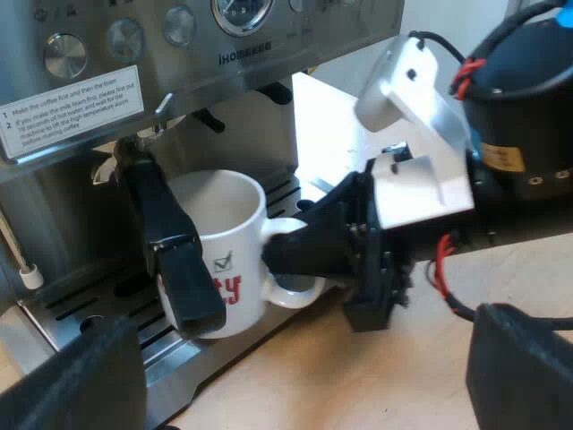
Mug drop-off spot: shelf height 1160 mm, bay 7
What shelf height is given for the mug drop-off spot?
The shelf height given is 1160 mm.
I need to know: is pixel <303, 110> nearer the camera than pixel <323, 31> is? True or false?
False
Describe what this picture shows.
A black and white robot arm has its gripper at the handle of a white mug on the tray of a metal coffee machine.
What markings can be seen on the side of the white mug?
The mug has a ticked checkbox and red lettering, with the letters "ty" visible.
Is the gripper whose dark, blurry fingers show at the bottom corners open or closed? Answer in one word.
Open
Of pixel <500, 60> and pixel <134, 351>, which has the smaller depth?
Pixel <134, 351>
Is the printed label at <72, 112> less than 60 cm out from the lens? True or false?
True
